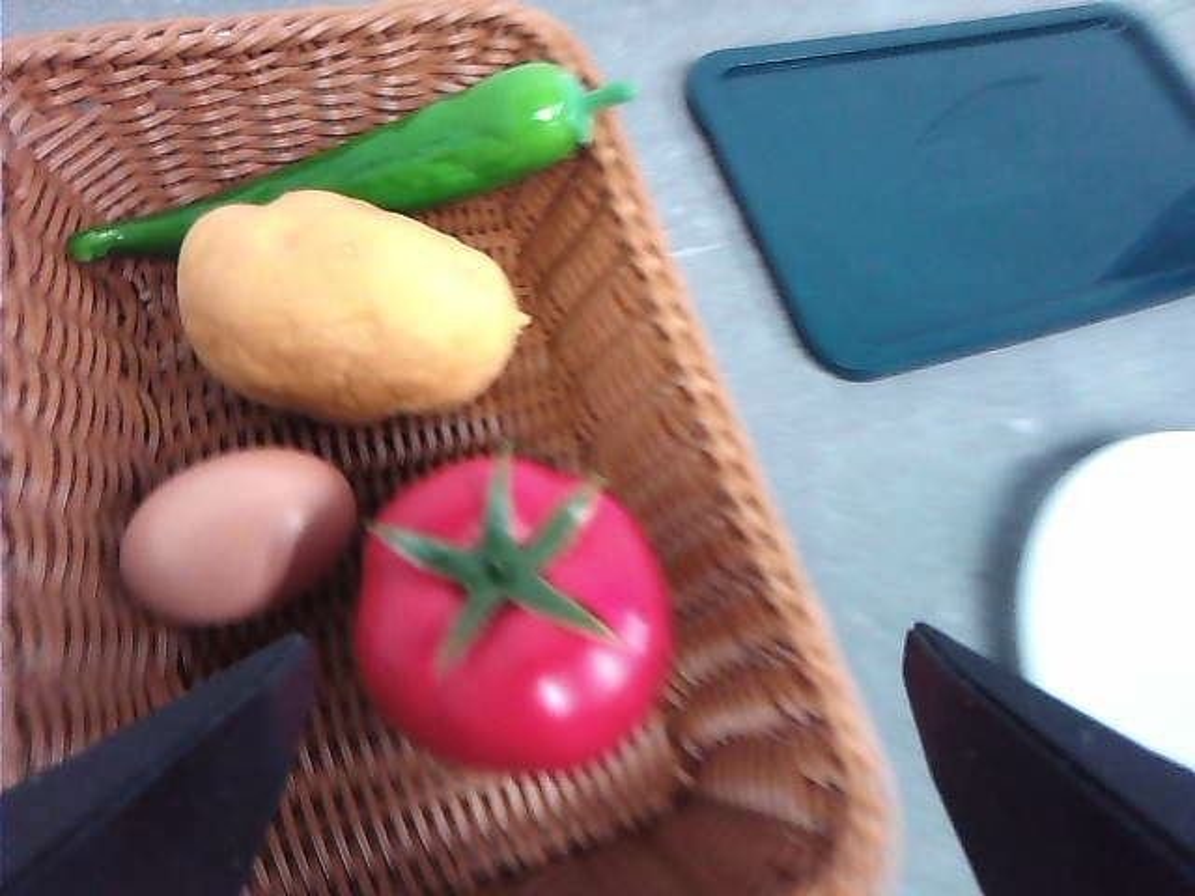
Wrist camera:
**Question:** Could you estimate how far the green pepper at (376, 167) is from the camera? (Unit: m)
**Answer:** 0.279 meters

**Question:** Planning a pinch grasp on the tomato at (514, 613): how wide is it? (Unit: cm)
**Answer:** 7.7 centimeters

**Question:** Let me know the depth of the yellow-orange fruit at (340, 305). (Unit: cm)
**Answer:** 23.2 centimeters

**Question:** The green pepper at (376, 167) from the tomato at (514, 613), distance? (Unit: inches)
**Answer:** 6.5 inches

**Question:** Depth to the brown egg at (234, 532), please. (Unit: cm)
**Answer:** 22.3 centimeters

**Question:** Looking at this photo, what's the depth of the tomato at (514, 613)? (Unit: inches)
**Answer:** 7.7 inches

